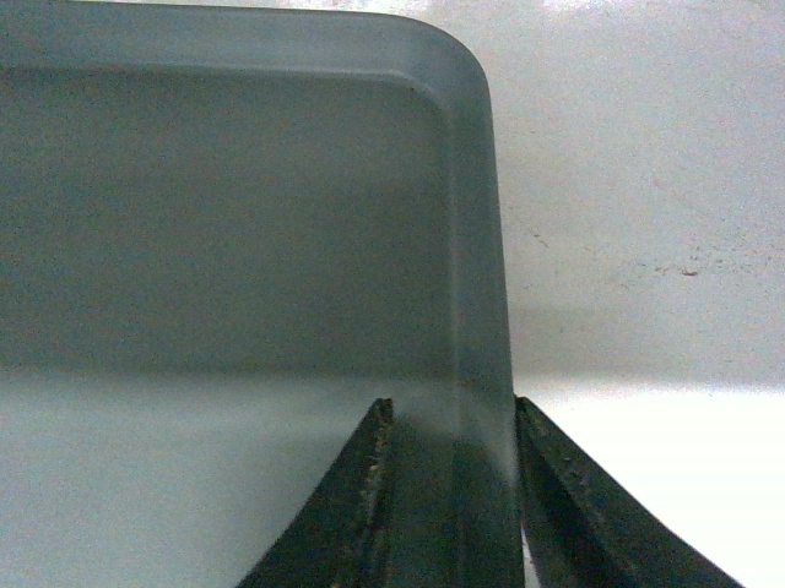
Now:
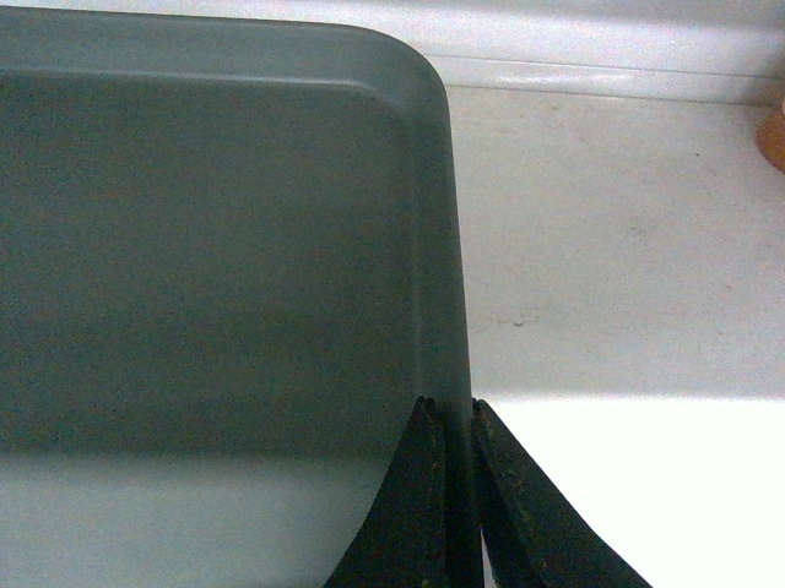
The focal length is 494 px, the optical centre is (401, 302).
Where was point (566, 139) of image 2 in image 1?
out of view
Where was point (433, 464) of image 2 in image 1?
on the gripper
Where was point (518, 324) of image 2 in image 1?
[664, 262]
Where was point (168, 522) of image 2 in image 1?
out of view
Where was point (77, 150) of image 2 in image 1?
out of view
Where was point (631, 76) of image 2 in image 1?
out of view
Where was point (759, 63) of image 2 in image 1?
out of view
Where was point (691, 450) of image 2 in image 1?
out of view
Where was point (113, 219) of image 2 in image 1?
out of view
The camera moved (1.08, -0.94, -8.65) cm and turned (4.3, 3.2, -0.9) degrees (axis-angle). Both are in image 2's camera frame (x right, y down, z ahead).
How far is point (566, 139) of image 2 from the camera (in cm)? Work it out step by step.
Same point in image 1: out of view, so can't triangulate
Depth by eye ≈ 29.8 cm
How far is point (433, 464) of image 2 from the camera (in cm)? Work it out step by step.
Same point in image 1: it moves with the camera, so can't triangulate
Depth by eye ≈ 7.8 cm
